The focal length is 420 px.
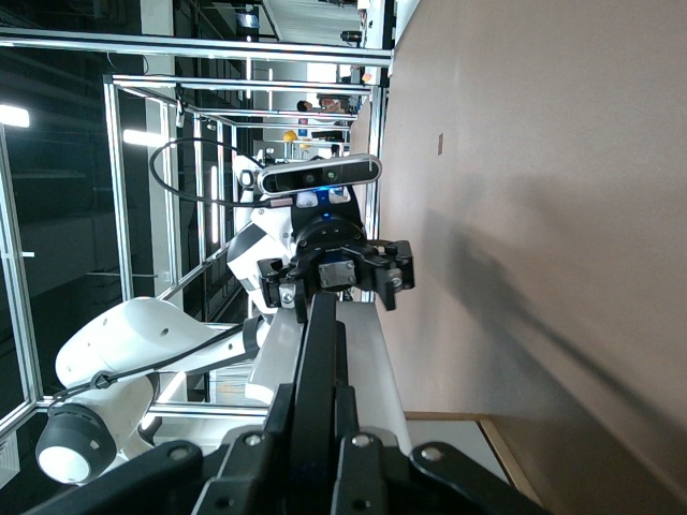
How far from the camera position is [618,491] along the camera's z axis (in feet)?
0.698

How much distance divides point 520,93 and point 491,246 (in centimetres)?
13.6

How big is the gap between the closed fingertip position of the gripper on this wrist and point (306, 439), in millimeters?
38

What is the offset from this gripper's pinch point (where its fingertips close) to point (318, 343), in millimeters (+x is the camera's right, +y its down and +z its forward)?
(-1, -24, 10)

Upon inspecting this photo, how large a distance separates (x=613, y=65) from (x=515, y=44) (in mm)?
149

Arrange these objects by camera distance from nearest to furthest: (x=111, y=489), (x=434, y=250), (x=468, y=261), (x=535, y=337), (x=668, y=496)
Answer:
1. (x=111, y=489)
2. (x=668, y=496)
3. (x=535, y=337)
4. (x=468, y=261)
5. (x=434, y=250)

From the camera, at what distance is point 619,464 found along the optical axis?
0.697ft

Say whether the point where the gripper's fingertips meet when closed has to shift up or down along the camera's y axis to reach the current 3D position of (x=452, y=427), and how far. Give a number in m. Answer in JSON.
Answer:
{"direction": "down", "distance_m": 0.094}

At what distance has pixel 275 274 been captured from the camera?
0.299 metres

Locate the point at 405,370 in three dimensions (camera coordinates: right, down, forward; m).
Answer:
(0.113, 0.213, 0.793)

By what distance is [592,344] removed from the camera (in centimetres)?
23.8

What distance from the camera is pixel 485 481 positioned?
100 millimetres

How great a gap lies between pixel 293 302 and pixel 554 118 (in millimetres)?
221

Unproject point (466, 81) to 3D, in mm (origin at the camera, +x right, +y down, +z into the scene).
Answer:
(142, -210, 487)

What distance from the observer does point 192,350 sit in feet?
1.619

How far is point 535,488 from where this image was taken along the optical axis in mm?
297

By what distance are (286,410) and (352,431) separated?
0.086ft

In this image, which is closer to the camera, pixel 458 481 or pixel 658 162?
pixel 458 481

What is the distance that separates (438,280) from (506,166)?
0.803ft

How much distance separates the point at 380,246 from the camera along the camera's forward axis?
13.54 inches

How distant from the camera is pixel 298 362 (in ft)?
0.565

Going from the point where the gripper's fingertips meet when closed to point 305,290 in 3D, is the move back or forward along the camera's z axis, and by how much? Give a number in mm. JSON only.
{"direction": "forward", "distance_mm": 123}

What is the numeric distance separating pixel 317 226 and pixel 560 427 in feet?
0.733

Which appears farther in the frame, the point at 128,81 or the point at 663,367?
the point at 128,81

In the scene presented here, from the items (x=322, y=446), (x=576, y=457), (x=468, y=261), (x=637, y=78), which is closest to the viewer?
(x=322, y=446)

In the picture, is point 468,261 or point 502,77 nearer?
point 502,77

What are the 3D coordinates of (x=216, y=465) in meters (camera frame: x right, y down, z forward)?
(-0.036, 0.057, 0.114)
